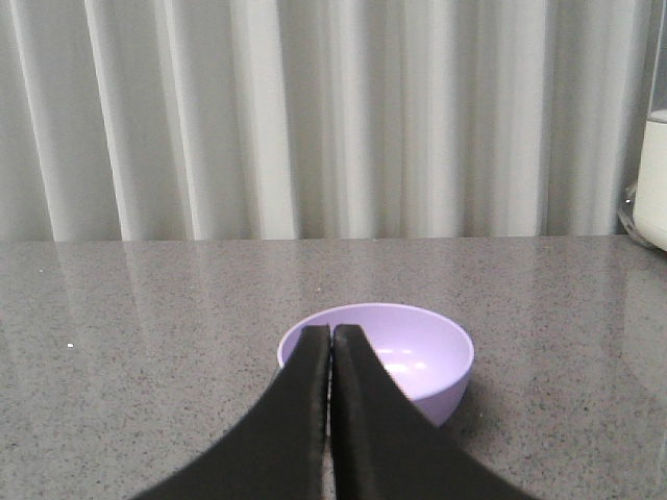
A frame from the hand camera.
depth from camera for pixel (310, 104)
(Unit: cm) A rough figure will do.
78
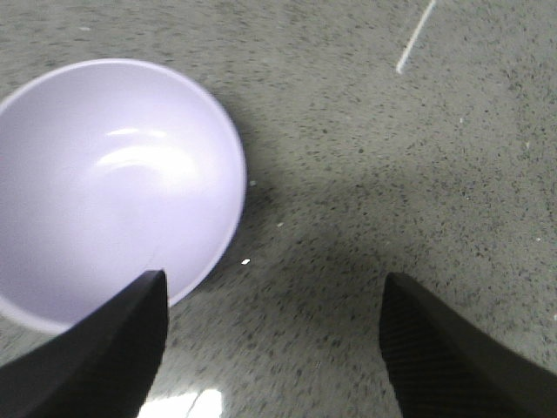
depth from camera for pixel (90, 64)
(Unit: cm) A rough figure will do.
23
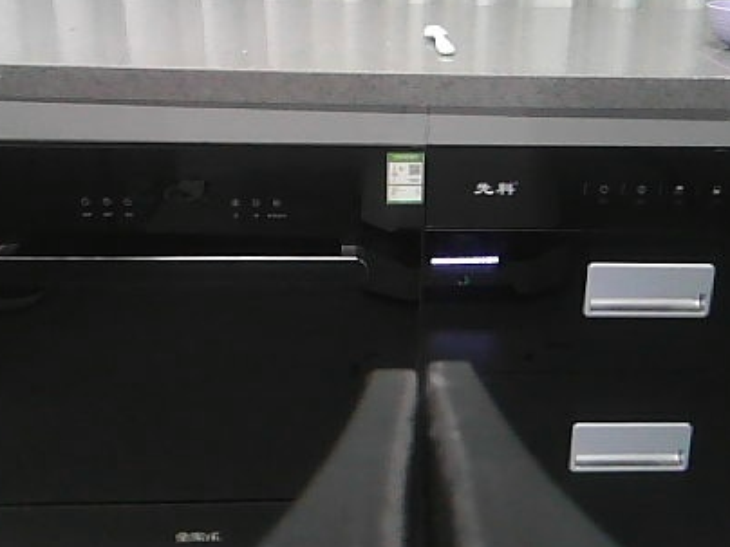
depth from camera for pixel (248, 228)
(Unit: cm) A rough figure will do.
108
